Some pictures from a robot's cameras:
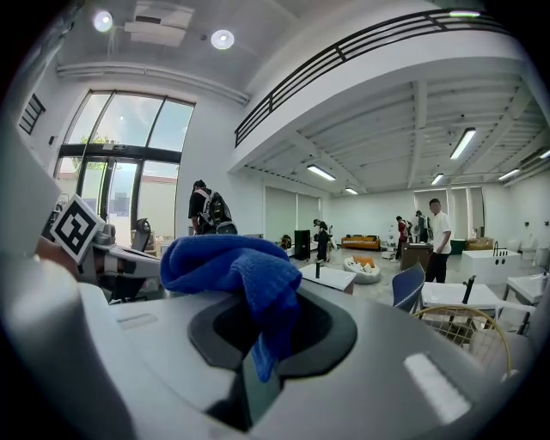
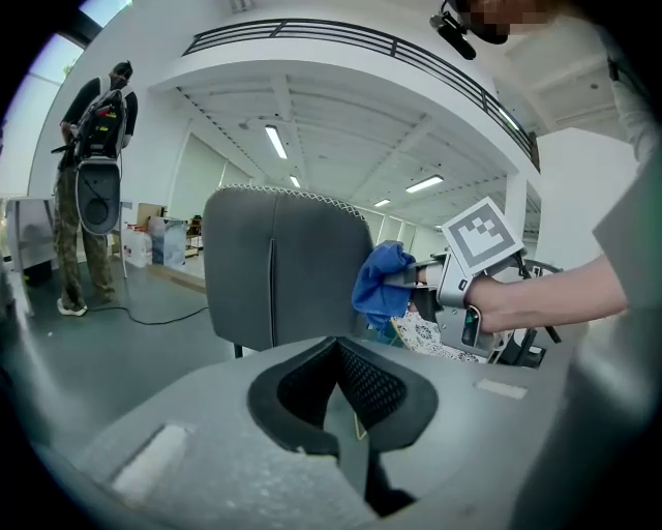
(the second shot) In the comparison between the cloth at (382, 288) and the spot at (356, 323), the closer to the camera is the cloth at (382, 288).
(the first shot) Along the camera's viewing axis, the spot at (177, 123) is 2.42 m out.
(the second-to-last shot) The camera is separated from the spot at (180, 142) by 2.56 m.
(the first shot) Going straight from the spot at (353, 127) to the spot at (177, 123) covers 4.03 m.
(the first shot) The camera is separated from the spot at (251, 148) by 2.19 m.
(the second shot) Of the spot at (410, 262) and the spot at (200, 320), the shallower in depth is the spot at (410, 262).
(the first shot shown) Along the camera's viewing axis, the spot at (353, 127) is 1.69 m out.
